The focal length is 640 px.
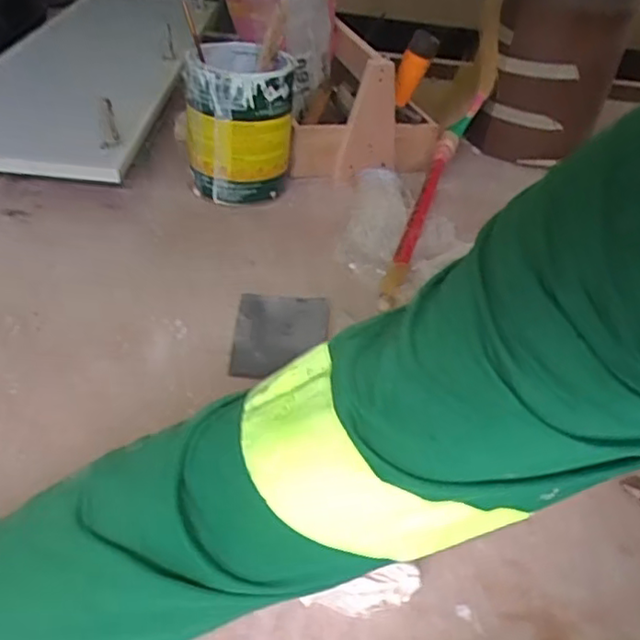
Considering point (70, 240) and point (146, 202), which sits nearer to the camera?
point (70, 240)

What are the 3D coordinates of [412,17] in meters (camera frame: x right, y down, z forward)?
(0.239, -0.781, 1.646)

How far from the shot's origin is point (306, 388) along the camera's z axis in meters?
0.27

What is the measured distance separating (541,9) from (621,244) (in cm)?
102.0

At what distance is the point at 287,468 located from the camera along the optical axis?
251mm

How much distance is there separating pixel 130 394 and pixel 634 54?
1440mm

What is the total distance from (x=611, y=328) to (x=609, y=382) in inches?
0.77

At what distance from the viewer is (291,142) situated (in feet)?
3.28

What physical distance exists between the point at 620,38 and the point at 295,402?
1097 millimetres

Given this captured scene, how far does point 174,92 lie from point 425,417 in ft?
4.07

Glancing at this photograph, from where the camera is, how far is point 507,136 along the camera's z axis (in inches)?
46.32

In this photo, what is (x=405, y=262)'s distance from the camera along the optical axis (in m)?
0.84

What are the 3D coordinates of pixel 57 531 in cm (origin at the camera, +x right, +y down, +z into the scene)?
(-12.2, 9.8, 29.6)

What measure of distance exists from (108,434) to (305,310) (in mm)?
287

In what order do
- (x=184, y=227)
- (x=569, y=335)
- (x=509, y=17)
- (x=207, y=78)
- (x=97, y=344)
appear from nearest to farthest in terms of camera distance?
(x=569, y=335) → (x=97, y=344) → (x=207, y=78) → (x=184, y=227) → (x=509, y=17)

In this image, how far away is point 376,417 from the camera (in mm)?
238

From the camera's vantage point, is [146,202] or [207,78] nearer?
[207,78]

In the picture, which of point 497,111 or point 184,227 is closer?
point 184,227

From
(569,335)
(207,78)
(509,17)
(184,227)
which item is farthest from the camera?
(509,17)

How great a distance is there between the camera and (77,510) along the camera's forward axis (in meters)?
0.30

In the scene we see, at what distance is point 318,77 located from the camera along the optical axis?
115.8 cm

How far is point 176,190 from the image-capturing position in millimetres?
1032

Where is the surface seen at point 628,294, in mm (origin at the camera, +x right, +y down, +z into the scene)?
(91, -7, 187)
